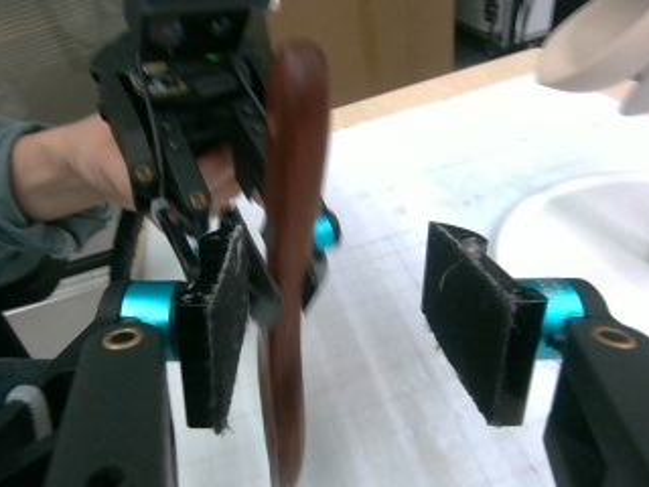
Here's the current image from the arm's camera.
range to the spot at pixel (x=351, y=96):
79.3 in.
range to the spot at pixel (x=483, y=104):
20.4 in.
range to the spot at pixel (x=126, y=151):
6.3 in.
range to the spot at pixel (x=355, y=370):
11.4 in.
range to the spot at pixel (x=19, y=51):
75.8 in.
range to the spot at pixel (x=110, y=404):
2.0 in.
